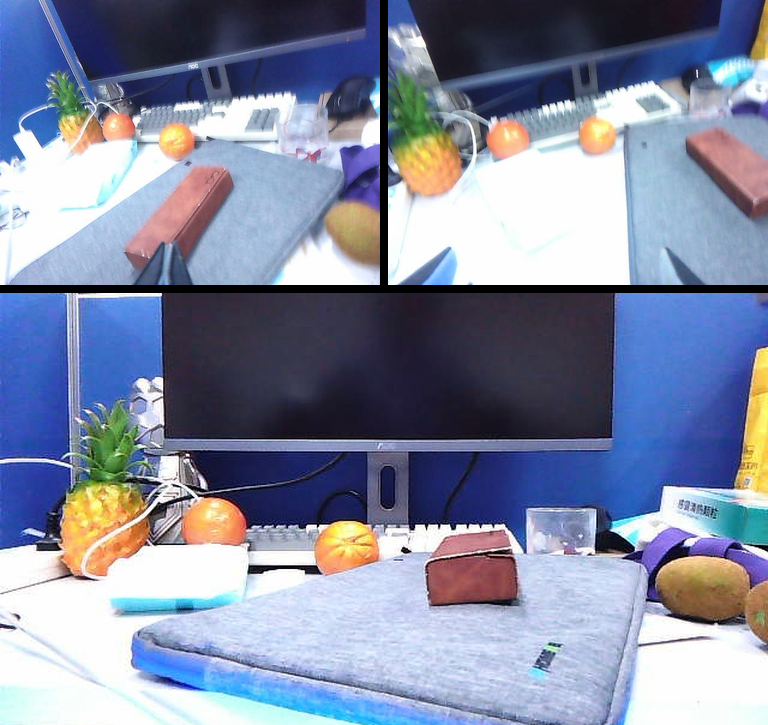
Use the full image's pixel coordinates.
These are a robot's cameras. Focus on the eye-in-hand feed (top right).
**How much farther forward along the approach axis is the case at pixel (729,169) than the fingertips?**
That'd be 24.5 cm.

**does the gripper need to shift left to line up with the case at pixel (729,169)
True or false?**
False.

